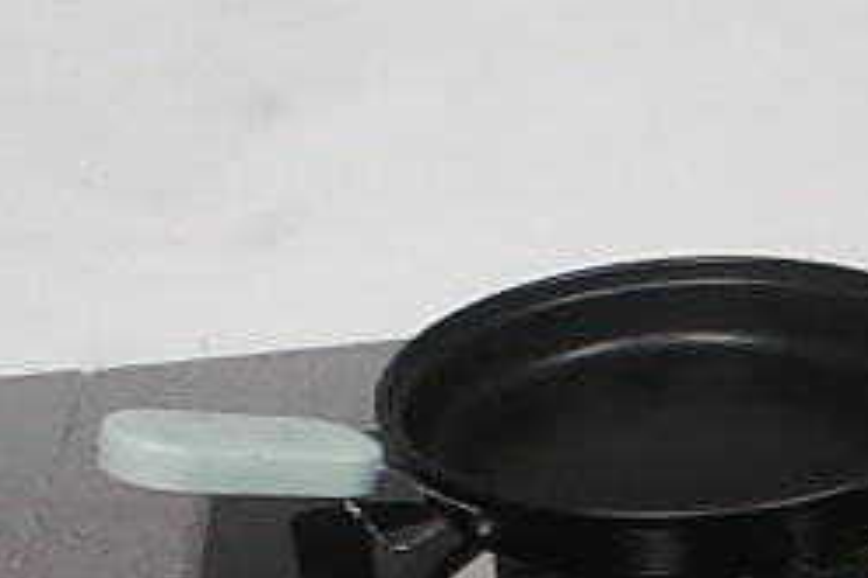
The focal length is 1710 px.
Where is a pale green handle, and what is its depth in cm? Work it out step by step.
Position in the image: (148, 450)
Edges: (99, 448), (378, 460)
Apparent span = √((378 − 99)² + (460 − 448)²) = 279 px
Real span ≈ 6.2 cm
Depth = focal length × real span / apparent span = 1710 × 6.2 / 279 = 38.0 cm
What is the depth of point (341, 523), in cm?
45.0
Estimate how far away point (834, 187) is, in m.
0.736
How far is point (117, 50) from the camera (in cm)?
66.6
